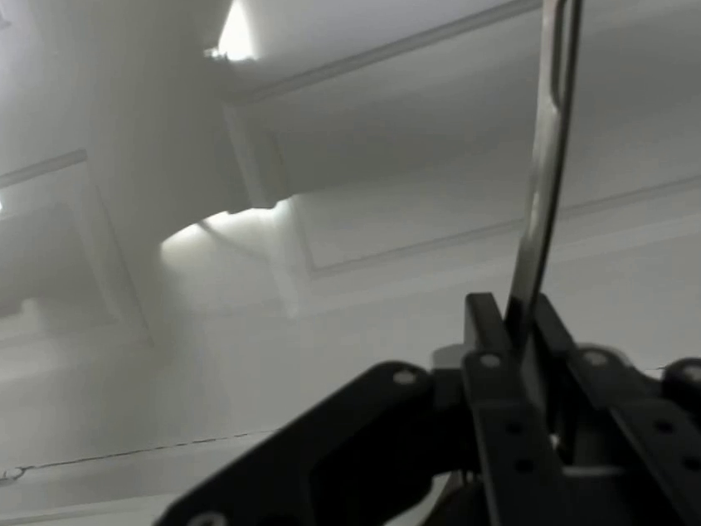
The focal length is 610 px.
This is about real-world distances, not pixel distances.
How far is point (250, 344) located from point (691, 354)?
407 millimetres

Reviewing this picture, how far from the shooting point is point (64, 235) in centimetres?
65.5

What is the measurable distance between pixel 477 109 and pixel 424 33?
0.077m

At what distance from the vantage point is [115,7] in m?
0.574

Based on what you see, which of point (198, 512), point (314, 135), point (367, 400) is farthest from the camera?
point (314, 135)

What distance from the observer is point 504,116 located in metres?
0.501

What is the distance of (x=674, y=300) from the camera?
494mm

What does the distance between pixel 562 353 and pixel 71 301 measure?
2.102ft

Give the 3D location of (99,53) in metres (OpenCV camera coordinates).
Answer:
(-0.234, -0.197, 0.591)

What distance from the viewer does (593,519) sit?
0.084 meters

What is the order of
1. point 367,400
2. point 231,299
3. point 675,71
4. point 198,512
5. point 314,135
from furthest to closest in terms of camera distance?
point 231,299 > point 314,135 > point 675,71 > point 367,400 > point 198,512

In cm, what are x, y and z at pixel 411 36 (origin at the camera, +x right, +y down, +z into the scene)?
(5.1, -18.9, 50.6)

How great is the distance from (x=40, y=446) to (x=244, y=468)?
735 mm

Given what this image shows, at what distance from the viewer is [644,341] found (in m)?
0.507

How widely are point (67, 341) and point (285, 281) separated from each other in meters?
0.269

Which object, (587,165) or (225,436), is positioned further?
(225,436)

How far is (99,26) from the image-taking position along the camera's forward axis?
584 millimetres

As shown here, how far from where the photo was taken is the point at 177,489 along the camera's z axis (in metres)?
0.662

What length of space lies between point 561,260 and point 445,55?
0.658 ft

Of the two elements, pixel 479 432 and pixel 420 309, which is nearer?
pixel 479 432

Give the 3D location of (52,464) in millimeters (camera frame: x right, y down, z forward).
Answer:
(-339, 230, 726)

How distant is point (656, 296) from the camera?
19.59 inches

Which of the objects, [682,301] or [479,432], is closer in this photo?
[479,432]
